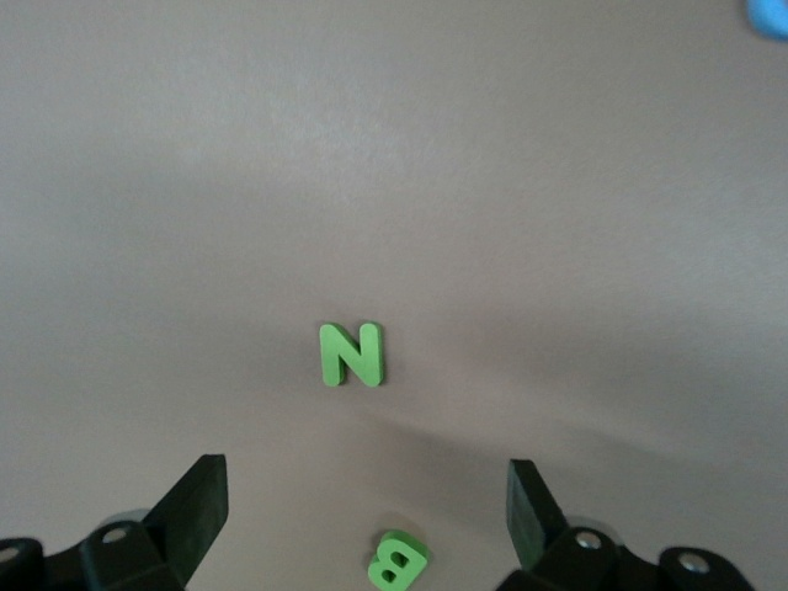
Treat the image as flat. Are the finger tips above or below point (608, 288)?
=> below
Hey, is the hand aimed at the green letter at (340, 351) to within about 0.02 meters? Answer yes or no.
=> no
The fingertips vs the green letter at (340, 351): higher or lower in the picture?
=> lower
